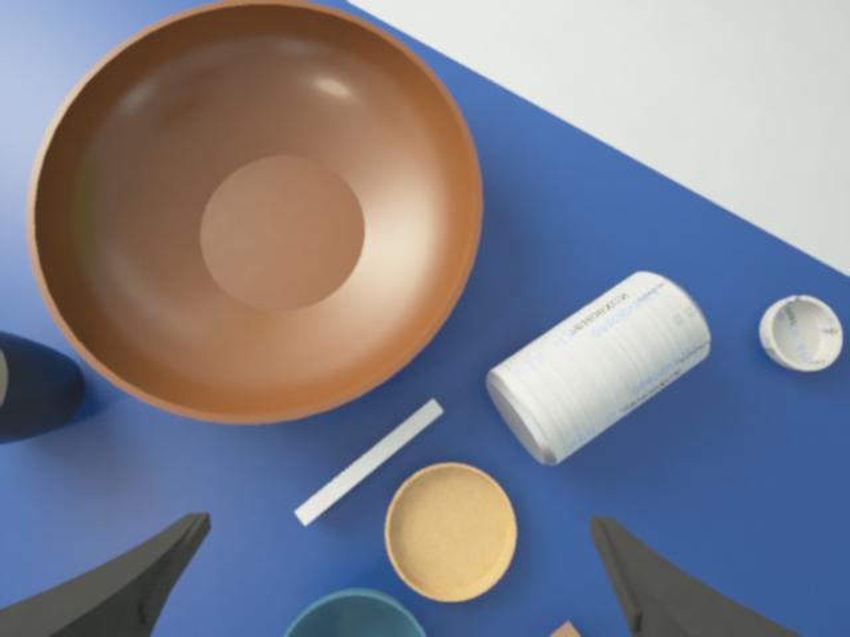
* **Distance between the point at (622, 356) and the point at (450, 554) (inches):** 6.4in
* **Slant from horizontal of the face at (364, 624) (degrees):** 0 deg
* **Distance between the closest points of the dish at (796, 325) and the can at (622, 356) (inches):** 2.3in
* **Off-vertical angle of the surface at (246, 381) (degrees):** 55 deg
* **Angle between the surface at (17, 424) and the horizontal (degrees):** 88 deg
